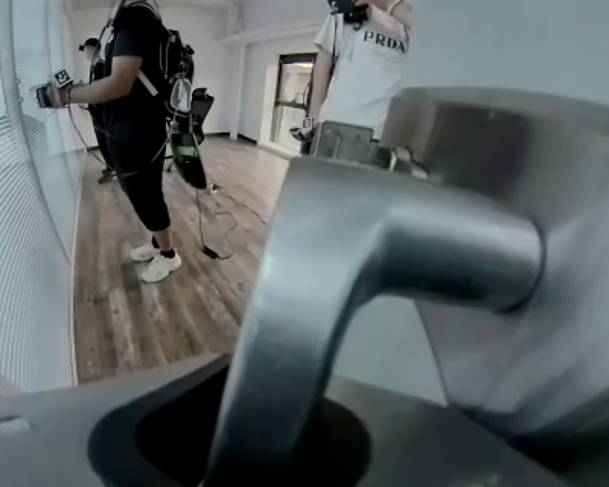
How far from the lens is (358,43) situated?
0.71 meters

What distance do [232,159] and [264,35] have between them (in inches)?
87.26

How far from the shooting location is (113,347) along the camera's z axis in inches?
31.13

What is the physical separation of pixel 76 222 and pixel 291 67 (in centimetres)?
399.3

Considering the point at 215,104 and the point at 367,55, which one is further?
the point at 215,104

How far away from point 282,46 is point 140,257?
3.96 metres

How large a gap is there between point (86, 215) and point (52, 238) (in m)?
0.96

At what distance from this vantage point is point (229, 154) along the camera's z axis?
3.62 m

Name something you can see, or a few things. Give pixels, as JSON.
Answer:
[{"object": "door handle", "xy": [387, 259]}, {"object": "flat metal plate", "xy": [579, 318]}]

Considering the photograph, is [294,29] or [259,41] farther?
[259,41]

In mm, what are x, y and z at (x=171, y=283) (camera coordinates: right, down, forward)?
(-783, 252, 1207)

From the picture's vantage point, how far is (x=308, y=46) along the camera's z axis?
2.92 m

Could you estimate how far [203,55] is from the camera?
130.22 inches

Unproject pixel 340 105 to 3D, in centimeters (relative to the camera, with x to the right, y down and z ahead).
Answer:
(16.2, -53.5, 84.8)

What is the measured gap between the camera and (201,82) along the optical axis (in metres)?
3.60

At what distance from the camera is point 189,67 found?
74.2cm

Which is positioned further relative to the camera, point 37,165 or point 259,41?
point 259,41

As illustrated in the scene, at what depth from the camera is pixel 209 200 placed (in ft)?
7.14
